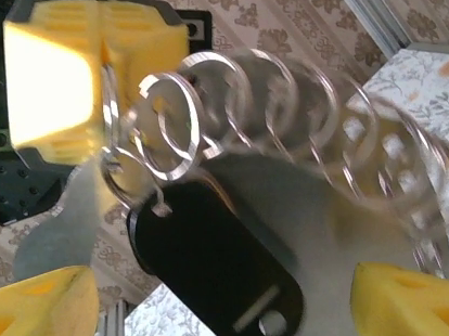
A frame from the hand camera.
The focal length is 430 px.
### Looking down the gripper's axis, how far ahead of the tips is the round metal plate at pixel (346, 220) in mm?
12 millimeters.

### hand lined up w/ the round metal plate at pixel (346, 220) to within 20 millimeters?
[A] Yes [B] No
B

